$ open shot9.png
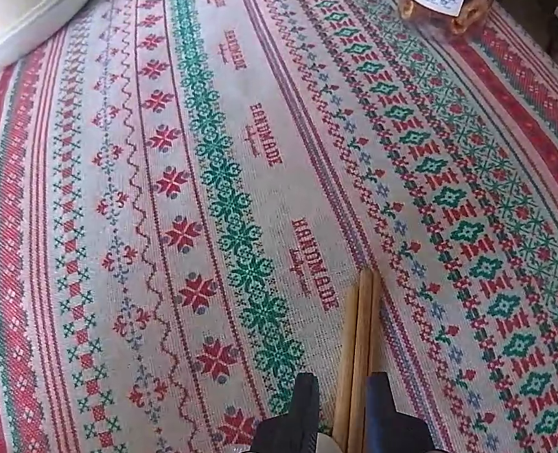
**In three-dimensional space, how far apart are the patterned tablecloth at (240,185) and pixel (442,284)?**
10.0 centimetres

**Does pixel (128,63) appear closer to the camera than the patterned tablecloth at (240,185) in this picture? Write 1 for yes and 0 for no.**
0

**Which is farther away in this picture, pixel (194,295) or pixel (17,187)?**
Pixel (17,187)

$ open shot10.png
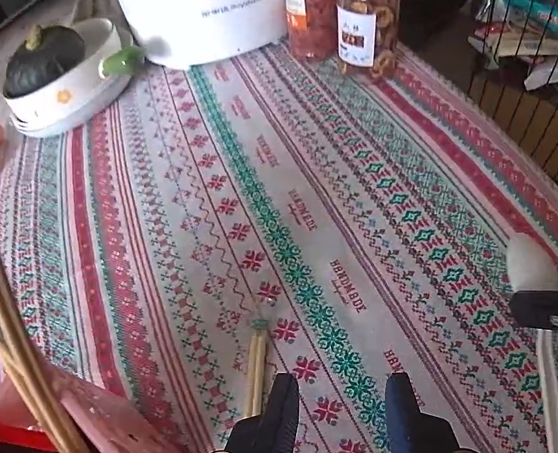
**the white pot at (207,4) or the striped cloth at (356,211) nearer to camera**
The striped cloth

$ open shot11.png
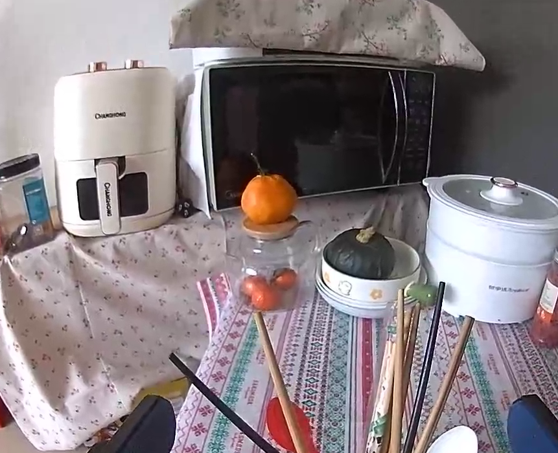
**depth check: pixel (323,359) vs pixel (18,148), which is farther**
Pixel (18,148)

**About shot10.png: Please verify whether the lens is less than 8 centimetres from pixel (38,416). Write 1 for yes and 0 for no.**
0

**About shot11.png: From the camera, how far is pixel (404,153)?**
79.3 centimetres

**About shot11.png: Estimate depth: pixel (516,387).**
41.5 centimetres

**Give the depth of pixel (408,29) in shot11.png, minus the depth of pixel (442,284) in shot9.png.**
51.3 centimetres

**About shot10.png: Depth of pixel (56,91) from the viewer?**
36.2 centimetres

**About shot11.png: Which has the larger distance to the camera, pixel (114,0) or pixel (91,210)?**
Pixel (114,0)

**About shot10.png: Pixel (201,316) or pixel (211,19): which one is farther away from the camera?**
Pixel (211,19)

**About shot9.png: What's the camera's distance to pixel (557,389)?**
12.5 centimetres

